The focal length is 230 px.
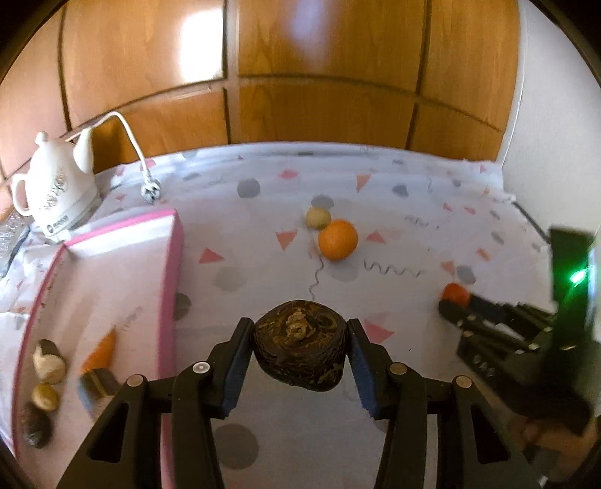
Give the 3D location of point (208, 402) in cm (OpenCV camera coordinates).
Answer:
(-3.0, 4.7, 6.2)

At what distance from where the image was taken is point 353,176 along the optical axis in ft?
1.002

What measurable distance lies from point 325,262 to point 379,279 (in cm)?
5.5

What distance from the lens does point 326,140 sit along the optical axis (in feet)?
1.351

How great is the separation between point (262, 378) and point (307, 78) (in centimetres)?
44.6

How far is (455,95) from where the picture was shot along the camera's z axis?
33.9 cm

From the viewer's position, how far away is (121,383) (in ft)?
0.376

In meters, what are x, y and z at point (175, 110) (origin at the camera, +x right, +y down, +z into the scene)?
(-0.224, -0.275, 0.311)

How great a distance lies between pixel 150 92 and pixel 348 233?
0.424 meters

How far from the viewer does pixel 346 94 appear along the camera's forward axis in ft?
1.142

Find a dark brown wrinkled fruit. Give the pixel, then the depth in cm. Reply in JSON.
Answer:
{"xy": [299, 350], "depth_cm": 9.3}

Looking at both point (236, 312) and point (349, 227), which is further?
point (349, 227)

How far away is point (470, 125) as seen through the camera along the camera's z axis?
394 mm

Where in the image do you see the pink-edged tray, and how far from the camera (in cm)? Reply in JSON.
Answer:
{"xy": [171, 271], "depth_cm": 17.2}

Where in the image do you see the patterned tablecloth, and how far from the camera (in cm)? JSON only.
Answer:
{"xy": [394, 211], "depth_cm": 29.5}

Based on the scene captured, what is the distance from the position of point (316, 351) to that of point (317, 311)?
0.021 metres

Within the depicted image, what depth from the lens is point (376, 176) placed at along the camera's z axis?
0.311m

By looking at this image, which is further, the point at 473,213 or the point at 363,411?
the point at 473,213

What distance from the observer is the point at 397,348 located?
6.20 inches

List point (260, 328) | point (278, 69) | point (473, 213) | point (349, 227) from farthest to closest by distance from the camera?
1. point (473, 213)
2. point (278, 69)
3. point (349, 227)
4. point (260, 328)
